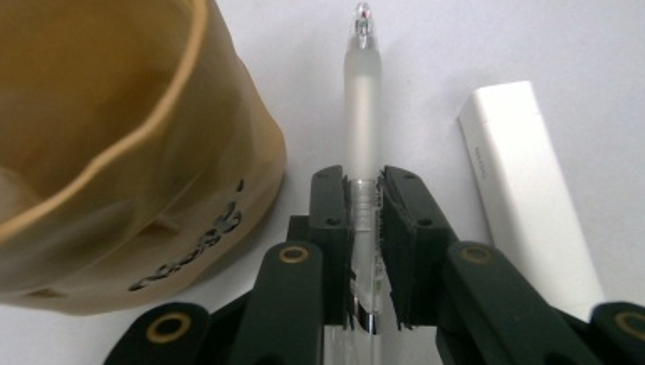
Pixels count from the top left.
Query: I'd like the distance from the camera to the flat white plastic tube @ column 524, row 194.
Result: 10.4cm
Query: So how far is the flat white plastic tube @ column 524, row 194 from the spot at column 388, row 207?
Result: 4.5cm
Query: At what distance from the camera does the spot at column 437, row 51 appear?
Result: 14.0cm
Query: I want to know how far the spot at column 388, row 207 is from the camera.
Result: 8.8cm
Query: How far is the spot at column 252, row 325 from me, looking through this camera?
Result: 5.4cm
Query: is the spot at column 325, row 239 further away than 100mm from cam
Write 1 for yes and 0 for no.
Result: 0
